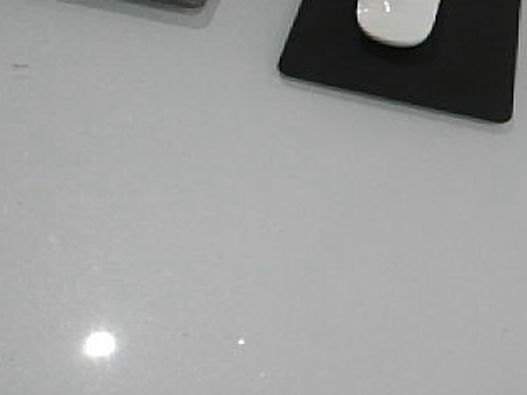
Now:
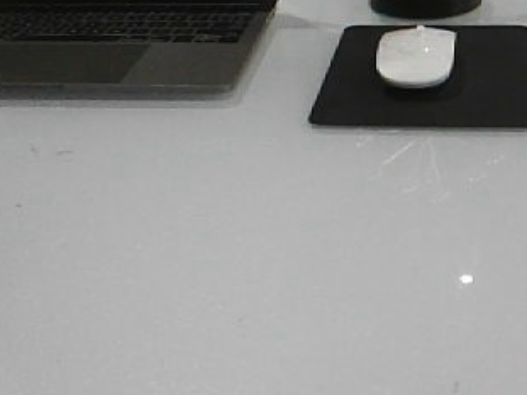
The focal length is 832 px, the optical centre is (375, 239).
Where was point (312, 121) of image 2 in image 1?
[282, 68]
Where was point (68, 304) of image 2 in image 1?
[23, 283]
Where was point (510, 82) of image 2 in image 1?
[487, 47]
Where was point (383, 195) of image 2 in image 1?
[340, 187]
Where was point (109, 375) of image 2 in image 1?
[60, 379]
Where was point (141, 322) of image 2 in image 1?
[93, 318]
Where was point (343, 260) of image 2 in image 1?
[291, 267]
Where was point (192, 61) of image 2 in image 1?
out of view
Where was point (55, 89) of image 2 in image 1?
out of view
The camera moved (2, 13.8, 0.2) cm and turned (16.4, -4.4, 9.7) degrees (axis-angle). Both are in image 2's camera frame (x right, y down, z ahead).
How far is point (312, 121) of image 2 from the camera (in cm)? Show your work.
Same point in image 1: (282, 68)
Lens distortion: small
Corrected for the turn = (282, 68) rotated by (-16.4, 4.4, -9.7) degrees = (340, 320)
Disparity in y = 320 - 121 = 199 px
Pixels from centre = 320 - 239 = 81 px
Depth = (focal length · move down - pixels from centre · move ahead) / disparity = (832 · 13.8 - 81 · 0.2) / 199 = (11481.6 - 16.2) / 199 = 11465.4 / 199 = 57.6 cm
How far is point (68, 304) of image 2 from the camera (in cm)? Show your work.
Same point in image 1: (23, 283)
Lens distortion: small
Corrected for the turn = (23, 283) rotated by (-16.4, 4.4, -9.7) degrees = (109, 584)
Disparity in y = 584 - 304 = 280 px
Pixels from centre = 584 - 239 = 345 px
Depth = (focal length · move down - pixels from centre · move ahead) / disparity = (832 · 13.8 - 345 · 0.2) / 280 = (11481.6 - 69) / 280 = 11412.6 / 280 = 40.8 cm
